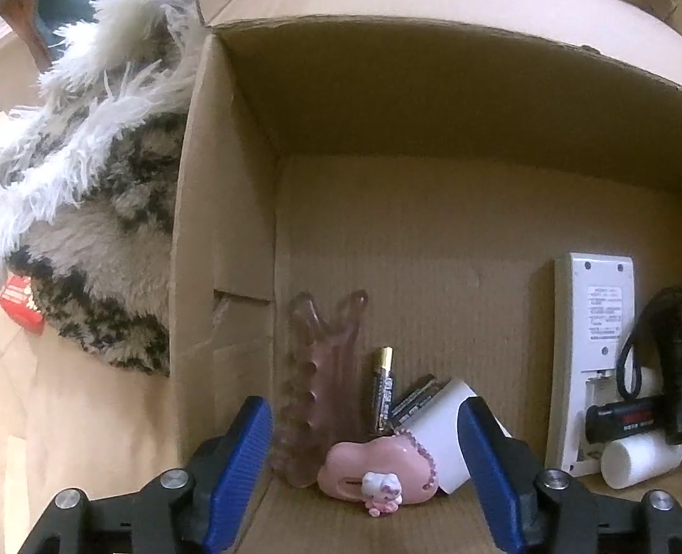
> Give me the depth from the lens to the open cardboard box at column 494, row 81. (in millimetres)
121
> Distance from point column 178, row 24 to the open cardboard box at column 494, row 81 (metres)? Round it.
0.13
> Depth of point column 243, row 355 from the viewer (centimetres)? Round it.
14
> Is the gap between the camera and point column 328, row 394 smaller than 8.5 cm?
Nope
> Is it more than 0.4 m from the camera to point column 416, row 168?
Nope
